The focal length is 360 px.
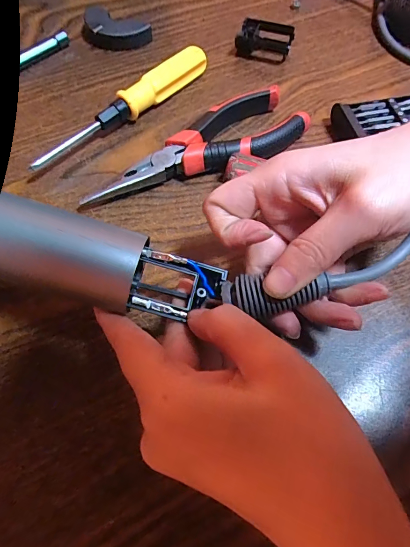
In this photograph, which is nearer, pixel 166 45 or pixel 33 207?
pixel 33 207

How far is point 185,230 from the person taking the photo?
0.220 meters

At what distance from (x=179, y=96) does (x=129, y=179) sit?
0.096 m

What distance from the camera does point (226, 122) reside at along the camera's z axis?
26.1 cm

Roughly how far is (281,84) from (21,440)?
0.294 metres

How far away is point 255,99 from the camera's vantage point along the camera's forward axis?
0.254 m

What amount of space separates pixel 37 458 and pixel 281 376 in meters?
0.119

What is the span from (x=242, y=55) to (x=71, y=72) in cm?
14.0

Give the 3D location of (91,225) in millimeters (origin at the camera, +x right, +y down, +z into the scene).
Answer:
(-52, -22, 162)

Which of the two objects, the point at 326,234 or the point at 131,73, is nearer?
the point at 326,234

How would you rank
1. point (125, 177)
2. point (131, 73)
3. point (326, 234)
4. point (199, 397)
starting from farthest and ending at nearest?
point (131, 73)
point (125, 177)
point (326, 234)
point (199, 397)

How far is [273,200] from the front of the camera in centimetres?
16.2

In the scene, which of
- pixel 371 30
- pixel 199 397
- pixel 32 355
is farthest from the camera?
pixel 371 30

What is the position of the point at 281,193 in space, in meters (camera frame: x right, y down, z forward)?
(0.034, -0.036, 0.158)

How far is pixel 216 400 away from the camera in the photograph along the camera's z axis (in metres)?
0.119

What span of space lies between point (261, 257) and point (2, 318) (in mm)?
141

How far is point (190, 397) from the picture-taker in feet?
0.387

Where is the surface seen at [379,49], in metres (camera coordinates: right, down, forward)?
(0.147, -0.189, 0.302)

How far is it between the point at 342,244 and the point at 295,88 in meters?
0.190

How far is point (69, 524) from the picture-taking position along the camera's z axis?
5.96 inches

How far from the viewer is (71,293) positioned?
0.155 metres

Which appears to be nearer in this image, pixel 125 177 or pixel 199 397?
pixel 199 397

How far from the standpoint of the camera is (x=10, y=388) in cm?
17.6
